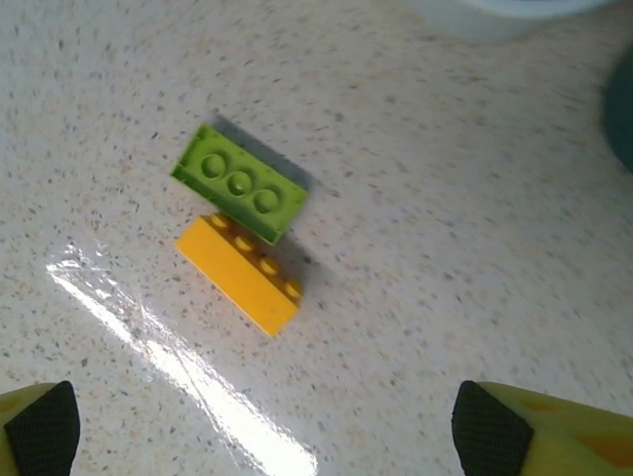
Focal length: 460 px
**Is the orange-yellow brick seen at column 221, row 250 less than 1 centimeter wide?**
no

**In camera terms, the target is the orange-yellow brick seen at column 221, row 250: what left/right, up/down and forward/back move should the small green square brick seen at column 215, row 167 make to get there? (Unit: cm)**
0.5 centimeters right / 4.1 centimeters down / 2.0 centimeters back

